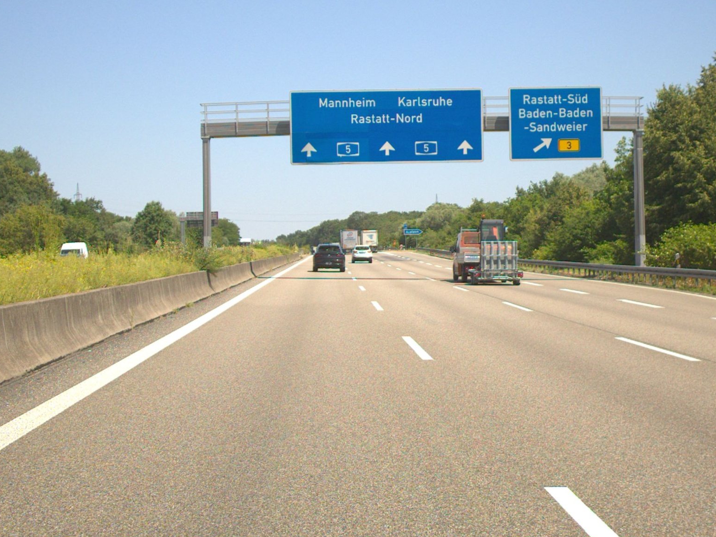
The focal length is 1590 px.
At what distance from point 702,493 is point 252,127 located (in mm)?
67585

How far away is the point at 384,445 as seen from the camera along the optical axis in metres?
12.4

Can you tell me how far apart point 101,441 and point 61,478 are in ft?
6.54

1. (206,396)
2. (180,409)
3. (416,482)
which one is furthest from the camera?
(206,396)

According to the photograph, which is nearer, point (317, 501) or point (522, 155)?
point (317, 501)

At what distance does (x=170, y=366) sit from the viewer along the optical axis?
20.0m

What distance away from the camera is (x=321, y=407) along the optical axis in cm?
1536

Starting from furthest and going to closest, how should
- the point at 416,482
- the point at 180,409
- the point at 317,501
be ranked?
the point at 180,409 > the point at 416,482 > the point at 317,501

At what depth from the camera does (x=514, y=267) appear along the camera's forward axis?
212 feet

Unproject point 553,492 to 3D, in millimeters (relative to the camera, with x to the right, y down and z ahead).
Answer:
(1230, 1403, 10024)

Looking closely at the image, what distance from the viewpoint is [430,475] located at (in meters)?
10.8

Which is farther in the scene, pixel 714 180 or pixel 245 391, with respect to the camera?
pixel 714 180

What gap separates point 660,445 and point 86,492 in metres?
4.82

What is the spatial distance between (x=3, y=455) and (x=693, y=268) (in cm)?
5217

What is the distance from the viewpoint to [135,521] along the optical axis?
8.81 metres

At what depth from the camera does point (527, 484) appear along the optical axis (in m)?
10.3

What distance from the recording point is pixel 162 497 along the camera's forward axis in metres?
9.78

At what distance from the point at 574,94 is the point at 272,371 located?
58.9 m

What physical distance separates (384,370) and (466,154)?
57.3 m

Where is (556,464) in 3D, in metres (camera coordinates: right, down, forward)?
(1.42, 1.39, 11.35)

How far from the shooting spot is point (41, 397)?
15964mm

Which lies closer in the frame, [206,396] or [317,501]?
[317,501]

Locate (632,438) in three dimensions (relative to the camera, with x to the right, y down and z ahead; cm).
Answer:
(224, 138, 1296)
